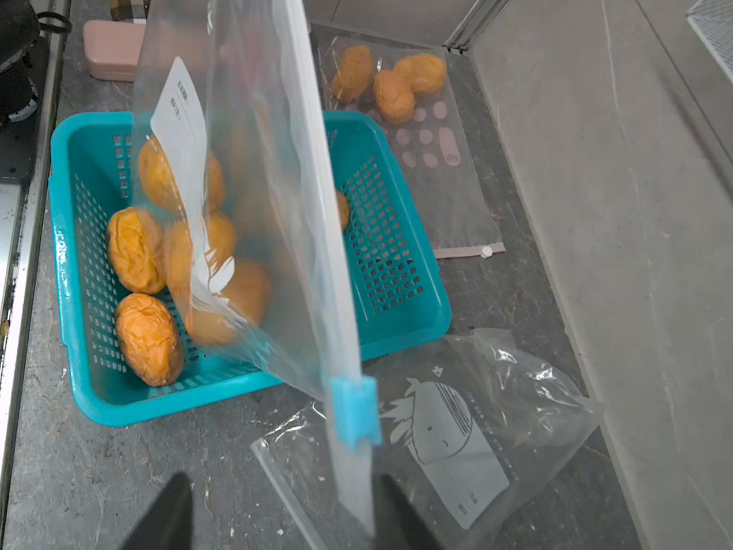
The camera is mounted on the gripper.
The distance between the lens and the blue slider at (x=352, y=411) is 74 mm.
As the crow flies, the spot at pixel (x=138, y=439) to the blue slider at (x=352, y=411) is 356 mm.
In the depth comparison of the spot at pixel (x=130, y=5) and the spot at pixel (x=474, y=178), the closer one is the spot at pixel (x=130, y=5).
